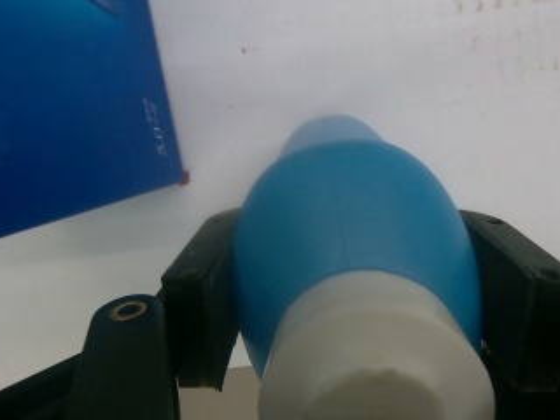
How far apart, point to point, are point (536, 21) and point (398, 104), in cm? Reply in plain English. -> 10.2 cm
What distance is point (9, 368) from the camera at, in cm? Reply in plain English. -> 30.3 cm, roughly.
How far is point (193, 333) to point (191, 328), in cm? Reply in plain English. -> Roughly 0.1 cm in a straight line.
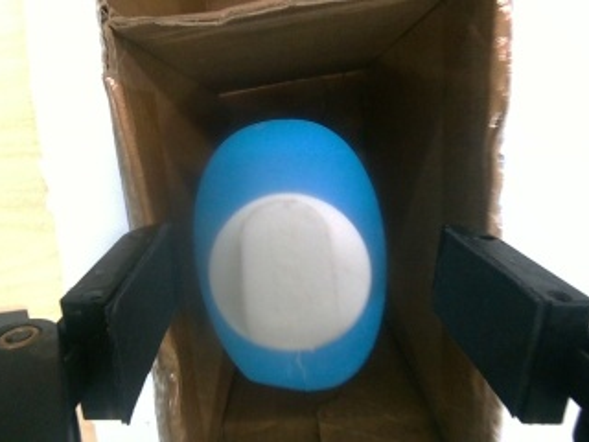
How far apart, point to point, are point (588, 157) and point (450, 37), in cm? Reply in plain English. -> 20.9 cm
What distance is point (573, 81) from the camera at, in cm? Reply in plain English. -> 26.8 cm, roughly.
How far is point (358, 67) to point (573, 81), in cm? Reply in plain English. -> Roughly 14.7 cm in a straight line.
